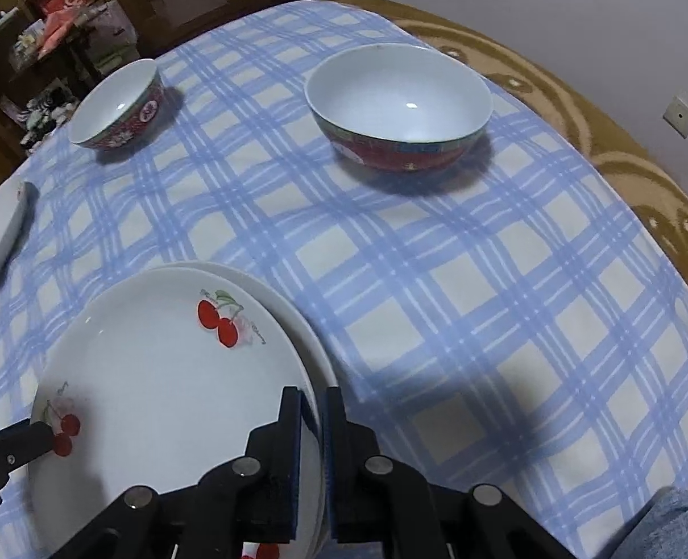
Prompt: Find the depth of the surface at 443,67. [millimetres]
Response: ~203 mm

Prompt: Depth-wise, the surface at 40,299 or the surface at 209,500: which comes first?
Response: the surface at 209,500

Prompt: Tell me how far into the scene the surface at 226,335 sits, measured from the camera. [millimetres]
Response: ~154 mm

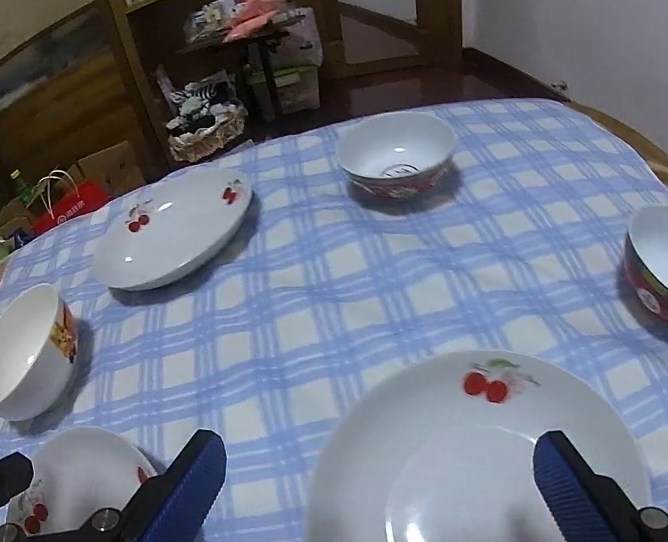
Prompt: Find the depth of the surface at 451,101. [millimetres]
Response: ~1665 mm

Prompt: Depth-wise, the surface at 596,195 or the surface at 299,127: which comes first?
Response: the surface at 596,195

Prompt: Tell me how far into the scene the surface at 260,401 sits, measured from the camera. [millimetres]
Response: ~258 mm

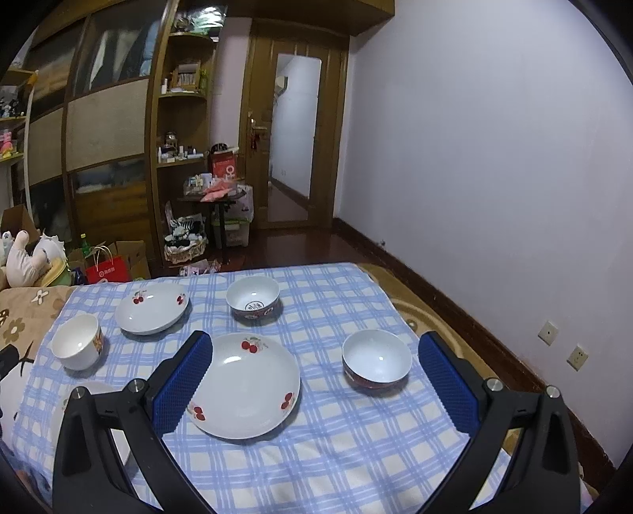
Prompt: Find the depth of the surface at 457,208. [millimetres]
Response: ~1117 mm

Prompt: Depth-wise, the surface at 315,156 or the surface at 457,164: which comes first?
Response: the surface at 457,164

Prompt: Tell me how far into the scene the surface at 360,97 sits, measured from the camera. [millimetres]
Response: ~1759 mm

